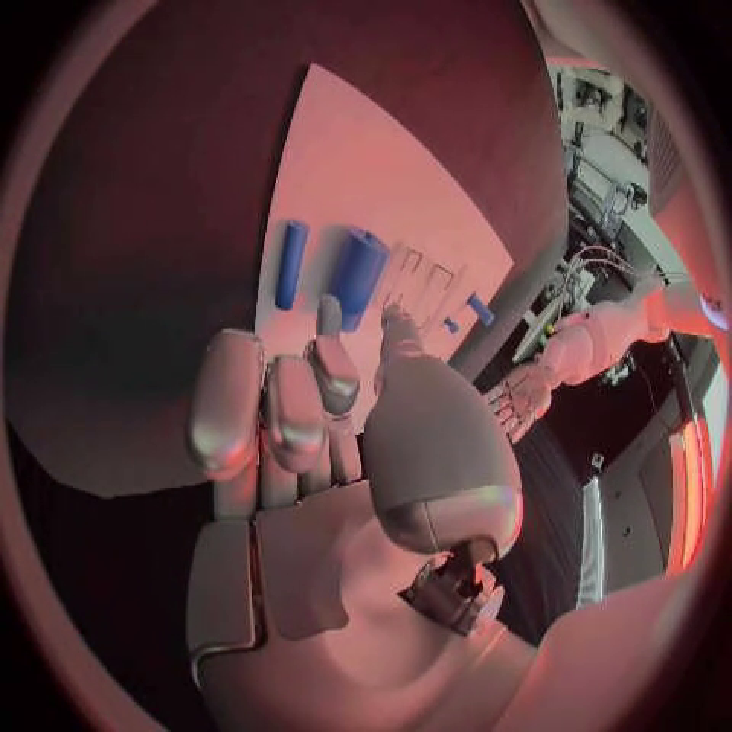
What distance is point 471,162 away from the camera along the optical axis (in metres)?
0.14

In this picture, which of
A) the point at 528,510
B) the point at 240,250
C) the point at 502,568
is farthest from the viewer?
the point at 528,510

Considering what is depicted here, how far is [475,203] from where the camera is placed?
17.9 cm

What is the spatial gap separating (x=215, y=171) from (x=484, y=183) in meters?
0.24

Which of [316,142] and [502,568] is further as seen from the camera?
[502,568]

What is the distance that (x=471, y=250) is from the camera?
224 mm

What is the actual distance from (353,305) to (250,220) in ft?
0.28

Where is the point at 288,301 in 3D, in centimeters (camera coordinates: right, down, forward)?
(-4.8, -3.4, 12.9)

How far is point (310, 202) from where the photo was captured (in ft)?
0.38

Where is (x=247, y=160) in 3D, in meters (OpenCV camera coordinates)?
(-0.061, -0.088, 0.081)

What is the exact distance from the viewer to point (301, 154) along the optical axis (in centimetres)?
9.3

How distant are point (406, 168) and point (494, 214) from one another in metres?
0.16

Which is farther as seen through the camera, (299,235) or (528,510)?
(528,510)

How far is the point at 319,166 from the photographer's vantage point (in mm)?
103

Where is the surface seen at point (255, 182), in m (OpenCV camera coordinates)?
(-0.060, -0.083, 0.091)

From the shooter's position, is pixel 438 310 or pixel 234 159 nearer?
pixel 234 159

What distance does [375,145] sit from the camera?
0.11 metres

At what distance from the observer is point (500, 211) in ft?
0.67

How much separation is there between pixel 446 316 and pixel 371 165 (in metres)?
0.21

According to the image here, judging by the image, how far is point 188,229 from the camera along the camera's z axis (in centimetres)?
8.3

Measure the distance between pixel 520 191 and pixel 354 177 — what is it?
25.2 centimetres

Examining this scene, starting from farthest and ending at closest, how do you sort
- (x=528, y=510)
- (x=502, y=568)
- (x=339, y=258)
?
(x=528, y=510)
(x=502, y=568)
(x=339, y=258)

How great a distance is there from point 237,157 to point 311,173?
4.5cm
